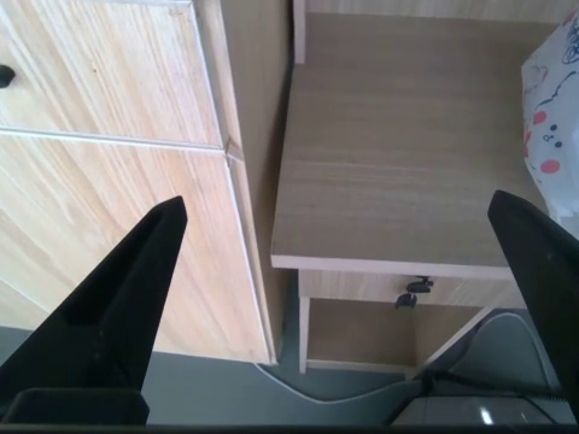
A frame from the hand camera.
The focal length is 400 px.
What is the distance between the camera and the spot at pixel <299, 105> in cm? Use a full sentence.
The z-distance from the camera to the spot at pixel <299, 105> is 54.9 centimeters.

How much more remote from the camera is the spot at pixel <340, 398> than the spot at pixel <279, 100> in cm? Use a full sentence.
The depth gap between the spot at pixel <279, 100> and the farther spot at pixel <340, 398> is 44.7 centimeters.

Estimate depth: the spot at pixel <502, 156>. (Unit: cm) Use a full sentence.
From the viewpoint of this photo, the spot at pixel <502, 156> is 50.1 centimeters away.

